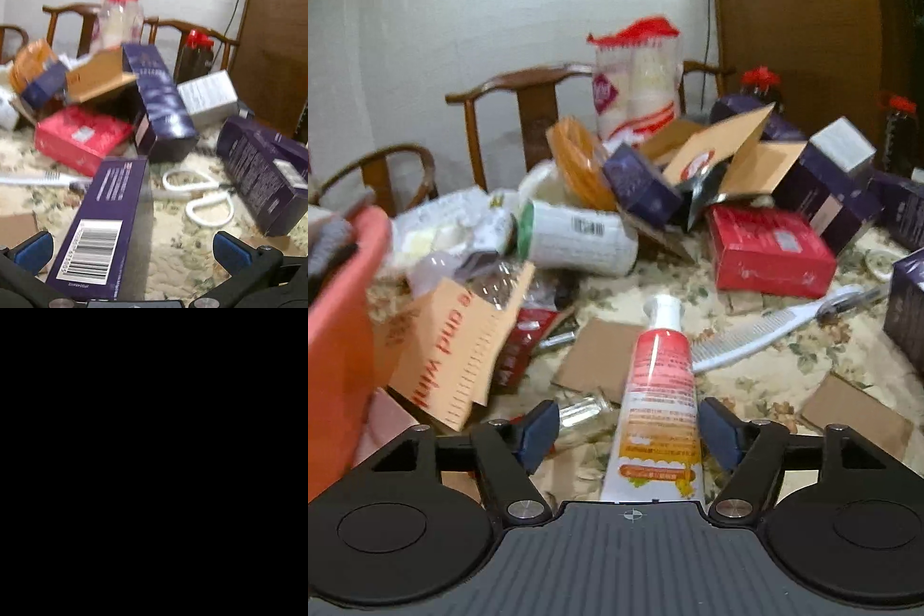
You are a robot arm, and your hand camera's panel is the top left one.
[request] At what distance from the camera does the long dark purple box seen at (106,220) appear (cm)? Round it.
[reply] The depth is 12 cm.
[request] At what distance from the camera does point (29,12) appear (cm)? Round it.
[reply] The depth is 115 cm.
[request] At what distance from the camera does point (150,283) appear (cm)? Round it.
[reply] The depth is 16 cm.
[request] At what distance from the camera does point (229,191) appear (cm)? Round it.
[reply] The depth is 28 cm.
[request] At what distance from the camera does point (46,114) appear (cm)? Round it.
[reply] The depth is 32 cm.
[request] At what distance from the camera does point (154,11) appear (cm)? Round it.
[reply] The depth is 120 cm.
